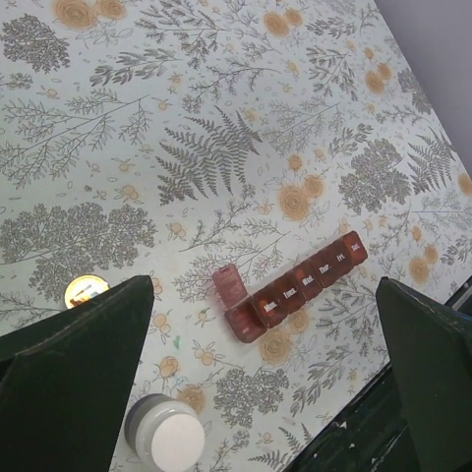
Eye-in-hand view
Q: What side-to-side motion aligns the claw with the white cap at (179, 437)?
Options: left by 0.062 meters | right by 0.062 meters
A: left by 0.062 meters
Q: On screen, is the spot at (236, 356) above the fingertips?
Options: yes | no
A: no
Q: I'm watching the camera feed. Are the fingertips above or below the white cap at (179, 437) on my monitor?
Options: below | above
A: above
